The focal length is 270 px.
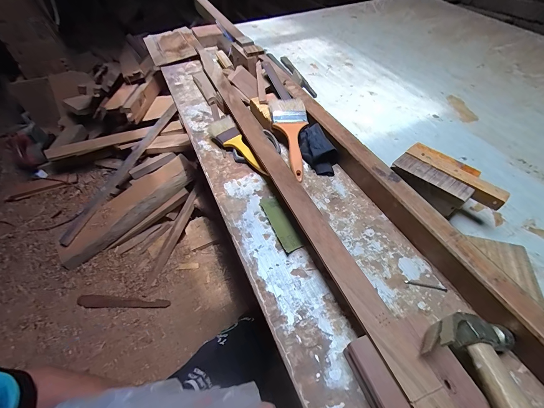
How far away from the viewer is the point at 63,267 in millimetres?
1225

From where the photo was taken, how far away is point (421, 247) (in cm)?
37.3

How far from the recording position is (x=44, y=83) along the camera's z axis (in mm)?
1749

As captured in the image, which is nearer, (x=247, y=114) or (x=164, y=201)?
(x=247, y=114)

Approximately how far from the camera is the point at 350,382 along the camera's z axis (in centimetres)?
28.8

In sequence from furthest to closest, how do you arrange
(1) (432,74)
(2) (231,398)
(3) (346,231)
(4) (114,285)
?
(4) (114,285)
(1) (432,74)
(3) (346,231)
(2) (231,398)

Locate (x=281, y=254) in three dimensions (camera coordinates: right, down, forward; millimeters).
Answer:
(13, 71, 389)

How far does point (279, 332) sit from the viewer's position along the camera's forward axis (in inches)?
12.60

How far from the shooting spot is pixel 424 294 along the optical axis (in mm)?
351

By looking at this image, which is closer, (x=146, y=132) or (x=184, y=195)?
(x=184, y=195)

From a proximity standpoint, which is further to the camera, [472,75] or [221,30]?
[221,30]

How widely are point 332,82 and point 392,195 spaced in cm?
45.4

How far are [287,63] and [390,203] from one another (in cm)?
57.0

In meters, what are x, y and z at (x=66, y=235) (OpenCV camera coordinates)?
(-0.978, 0.149, 1.302)

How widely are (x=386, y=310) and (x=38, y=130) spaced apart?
96.99 inches

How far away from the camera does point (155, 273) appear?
118.2cm

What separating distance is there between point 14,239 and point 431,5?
219.0cm

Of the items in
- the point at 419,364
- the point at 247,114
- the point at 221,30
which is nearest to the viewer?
the point at 419,364

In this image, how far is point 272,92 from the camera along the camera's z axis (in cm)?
60.8

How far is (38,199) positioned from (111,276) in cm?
79.8

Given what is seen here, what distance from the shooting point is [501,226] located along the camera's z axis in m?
0.421

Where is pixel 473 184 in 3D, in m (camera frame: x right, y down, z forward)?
(0.292, -0.028, 0.396)

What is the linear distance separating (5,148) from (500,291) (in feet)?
7.789
